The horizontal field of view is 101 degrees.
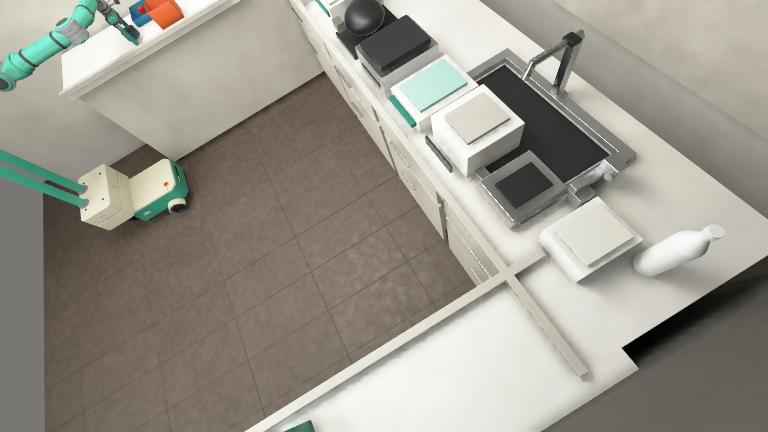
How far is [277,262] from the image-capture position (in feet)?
7.47

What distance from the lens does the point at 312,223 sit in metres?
2.34

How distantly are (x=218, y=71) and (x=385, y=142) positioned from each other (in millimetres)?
1502

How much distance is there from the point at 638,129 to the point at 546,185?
1.379 feet

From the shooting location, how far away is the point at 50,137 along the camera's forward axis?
2664 mm

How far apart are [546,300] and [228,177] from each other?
2555mm

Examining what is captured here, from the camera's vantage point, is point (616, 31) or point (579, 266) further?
point (616, 31)

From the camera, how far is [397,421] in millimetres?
947

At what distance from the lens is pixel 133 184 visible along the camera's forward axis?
2.60 metres

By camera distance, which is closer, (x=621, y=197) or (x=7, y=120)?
(x=621, y=197)

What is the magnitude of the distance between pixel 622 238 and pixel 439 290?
1.17m

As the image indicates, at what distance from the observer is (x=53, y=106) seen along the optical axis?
251.0 centimetres

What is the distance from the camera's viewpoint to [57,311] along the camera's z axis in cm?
254.5

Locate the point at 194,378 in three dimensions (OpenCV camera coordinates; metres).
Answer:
(-1.233, 1.057, 2.082)

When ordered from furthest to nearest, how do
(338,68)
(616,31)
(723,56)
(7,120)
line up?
(7,120) → (338,68) → (616,31) → (723,56)

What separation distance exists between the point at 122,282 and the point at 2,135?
4.835ft

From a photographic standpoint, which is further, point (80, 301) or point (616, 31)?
point (80, 301)

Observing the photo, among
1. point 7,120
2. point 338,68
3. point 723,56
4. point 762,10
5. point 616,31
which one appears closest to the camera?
point 762,10

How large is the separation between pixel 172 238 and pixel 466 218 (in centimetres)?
247.3

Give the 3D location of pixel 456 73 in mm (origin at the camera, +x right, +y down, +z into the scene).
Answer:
(291, -572, 1284)

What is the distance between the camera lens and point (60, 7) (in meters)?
2.11

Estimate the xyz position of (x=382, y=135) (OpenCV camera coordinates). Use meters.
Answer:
(-0.009, -0.480, 1.908)

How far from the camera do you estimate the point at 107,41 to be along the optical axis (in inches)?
86.48
